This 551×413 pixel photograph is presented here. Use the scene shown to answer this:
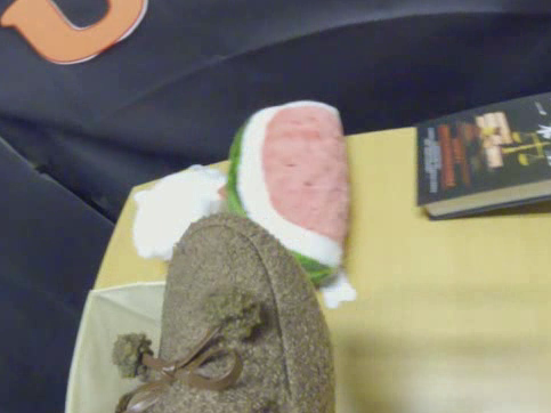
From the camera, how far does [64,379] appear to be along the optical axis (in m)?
0.860

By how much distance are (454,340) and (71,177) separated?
39.72 inches

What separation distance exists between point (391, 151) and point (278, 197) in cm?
27.6

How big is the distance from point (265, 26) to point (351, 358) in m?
0.610

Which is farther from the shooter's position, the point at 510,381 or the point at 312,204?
the point at 312,204

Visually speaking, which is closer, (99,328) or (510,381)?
(510,381)

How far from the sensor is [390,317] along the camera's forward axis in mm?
379

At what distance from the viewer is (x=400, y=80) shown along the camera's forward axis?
62.0cm

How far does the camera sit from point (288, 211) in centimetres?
39.6

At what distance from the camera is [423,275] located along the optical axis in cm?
40.0

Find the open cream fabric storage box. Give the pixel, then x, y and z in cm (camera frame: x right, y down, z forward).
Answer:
(91, 398), at (-22.5, 23.1, 32.9)

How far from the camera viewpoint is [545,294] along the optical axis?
0.314m

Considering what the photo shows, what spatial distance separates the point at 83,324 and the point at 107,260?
37.9 cm

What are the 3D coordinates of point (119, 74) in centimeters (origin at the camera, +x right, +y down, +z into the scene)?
(-33.0, -33.4, 67.2)

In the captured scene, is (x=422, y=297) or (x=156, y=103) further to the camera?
(x=156, y=103)

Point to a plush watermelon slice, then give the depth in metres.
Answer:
[297,180], 0.423 metres

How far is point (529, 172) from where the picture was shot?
34.4 centimetres

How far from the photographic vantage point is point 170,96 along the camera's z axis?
718 mm

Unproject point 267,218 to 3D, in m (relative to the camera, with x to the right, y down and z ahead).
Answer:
(-0.009, 0.014, 0.393)
